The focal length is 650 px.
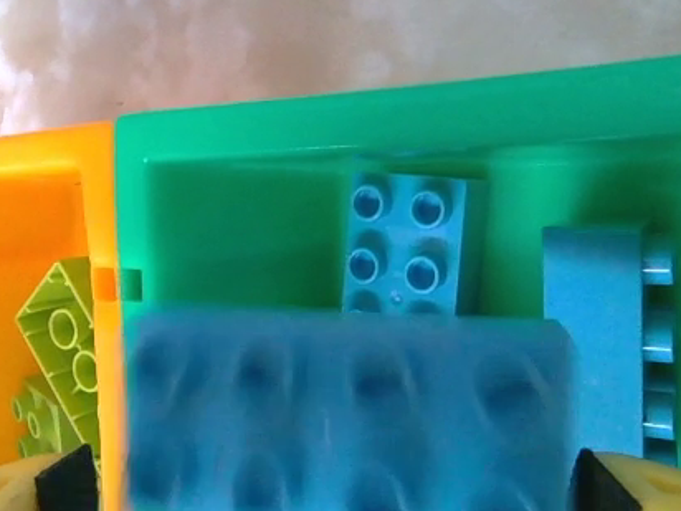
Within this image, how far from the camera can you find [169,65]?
0.741 feet

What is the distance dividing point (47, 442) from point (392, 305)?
13.6 cm

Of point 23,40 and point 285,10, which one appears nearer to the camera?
point 285,10

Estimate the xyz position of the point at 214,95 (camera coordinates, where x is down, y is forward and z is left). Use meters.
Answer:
(-0.054, 0.217, 0.043)

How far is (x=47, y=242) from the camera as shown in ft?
0.789

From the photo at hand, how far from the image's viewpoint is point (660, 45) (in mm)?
151

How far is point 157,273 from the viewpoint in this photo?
133mm

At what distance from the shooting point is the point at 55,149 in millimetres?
142

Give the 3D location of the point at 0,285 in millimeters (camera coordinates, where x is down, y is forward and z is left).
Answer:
(10, 225, 120)

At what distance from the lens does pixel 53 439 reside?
0.717 feet

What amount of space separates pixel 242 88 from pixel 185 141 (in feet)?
0.309

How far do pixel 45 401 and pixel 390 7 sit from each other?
0.170m

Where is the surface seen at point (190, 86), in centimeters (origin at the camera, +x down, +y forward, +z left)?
(-5.8, 22.2, 5.2)

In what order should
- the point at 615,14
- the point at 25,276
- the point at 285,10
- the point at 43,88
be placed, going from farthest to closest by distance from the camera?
the point at 43,88 → the point at 25,276 → the point at 285,10 → the point at 615,14

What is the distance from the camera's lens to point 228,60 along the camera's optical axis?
21.3 centimetres

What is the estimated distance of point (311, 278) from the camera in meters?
0.176

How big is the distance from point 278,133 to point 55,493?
65mm

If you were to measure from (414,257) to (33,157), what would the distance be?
93mm

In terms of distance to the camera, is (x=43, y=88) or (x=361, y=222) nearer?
(x=361, y=222)

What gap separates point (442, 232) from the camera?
161 millimetres

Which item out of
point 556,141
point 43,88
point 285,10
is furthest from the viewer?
point 43,88

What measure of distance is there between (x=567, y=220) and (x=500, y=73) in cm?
4.2

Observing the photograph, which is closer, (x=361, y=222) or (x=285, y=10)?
(x=361, y=222)
